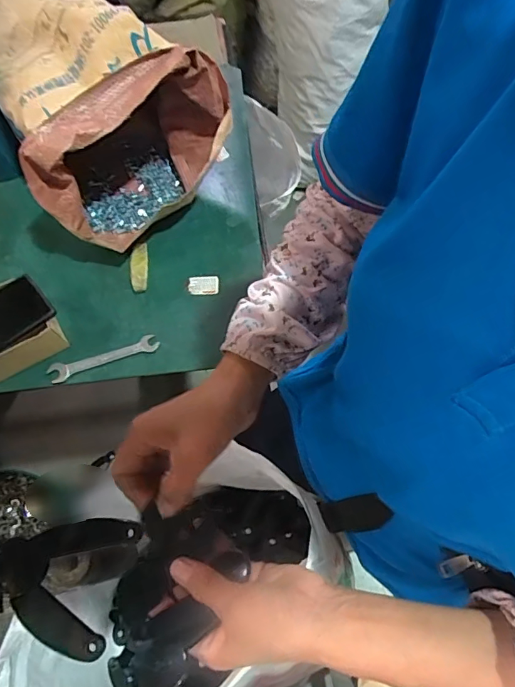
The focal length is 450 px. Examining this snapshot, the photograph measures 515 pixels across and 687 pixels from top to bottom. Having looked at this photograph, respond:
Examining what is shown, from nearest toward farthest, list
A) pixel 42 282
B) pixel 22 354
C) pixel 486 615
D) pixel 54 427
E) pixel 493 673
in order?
pixel 493 673 < pixel 486 615 < pixel 22 354 < pixel 42 282 < pixel 54 427

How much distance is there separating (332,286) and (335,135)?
116 millimetres

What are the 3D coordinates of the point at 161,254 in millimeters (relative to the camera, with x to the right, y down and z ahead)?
(-133, -124, 673)

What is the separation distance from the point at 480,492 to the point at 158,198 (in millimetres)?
635

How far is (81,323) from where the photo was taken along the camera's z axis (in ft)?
2.041

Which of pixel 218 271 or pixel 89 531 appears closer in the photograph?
pixel 89 531

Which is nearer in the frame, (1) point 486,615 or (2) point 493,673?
(2) point 493,673

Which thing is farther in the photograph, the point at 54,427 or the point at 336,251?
the point at 54,427

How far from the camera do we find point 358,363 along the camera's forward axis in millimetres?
299

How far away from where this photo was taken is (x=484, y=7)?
16.4cm

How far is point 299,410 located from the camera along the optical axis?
0.489 meters

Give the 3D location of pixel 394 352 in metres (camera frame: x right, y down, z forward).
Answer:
(0.081, 0.006, 0.253)

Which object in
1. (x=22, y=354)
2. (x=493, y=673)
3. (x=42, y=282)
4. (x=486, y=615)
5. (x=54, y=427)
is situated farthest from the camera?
(x=54, y=427)

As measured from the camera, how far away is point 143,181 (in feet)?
2.411

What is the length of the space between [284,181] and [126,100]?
0.516 metres

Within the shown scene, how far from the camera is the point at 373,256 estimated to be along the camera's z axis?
24.4 cm

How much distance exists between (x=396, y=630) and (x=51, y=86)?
0.684 metres

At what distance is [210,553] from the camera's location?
343 mm

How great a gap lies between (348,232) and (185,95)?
0.395 metres

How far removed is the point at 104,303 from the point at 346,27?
105.5 cm

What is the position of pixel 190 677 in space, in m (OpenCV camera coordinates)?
(-0.098, 0.499, 0.644)

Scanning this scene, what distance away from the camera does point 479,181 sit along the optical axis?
17.6cm

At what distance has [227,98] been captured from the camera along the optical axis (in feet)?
2.072
